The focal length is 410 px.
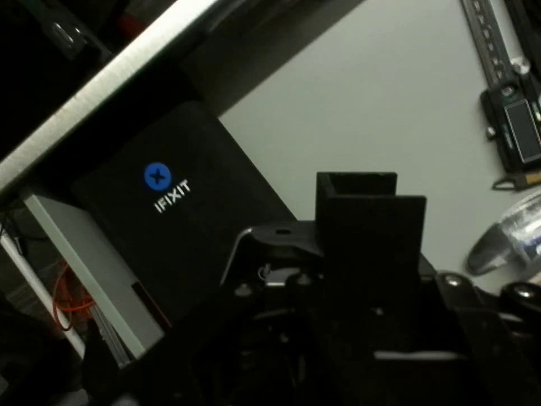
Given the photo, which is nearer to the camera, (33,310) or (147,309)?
(147,309)

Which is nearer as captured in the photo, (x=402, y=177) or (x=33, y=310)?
(x=402, y=177)

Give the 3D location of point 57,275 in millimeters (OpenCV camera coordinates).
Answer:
(-707, 241, 1387)

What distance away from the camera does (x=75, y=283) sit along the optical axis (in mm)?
1365

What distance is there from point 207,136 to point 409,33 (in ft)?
0.550

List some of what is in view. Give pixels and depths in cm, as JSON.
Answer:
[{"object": "black iFixit case", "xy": [181, 191], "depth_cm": 32.5}]

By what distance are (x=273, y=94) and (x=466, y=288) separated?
0.241 metres

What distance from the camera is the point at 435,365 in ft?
0.303

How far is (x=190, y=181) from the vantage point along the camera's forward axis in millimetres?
323

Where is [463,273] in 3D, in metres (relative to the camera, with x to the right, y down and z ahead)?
(0.151, 0.055, 0.320)

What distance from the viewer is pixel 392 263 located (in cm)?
13.1

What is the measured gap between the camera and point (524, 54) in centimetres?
28.6

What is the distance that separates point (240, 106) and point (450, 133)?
0.163m

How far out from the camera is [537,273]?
0.873 feet

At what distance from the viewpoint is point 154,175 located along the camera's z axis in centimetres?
32.5

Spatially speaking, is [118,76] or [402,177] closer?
[118,76]

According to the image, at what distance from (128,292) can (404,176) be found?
24.5cm

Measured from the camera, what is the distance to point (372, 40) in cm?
30.7
